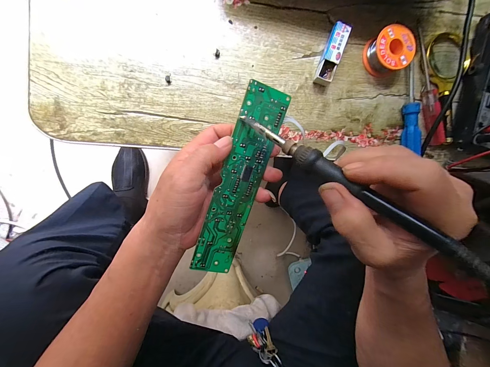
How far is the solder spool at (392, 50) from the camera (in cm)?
30.4
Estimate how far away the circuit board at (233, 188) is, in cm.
24.3
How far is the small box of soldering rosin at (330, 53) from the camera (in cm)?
29.8
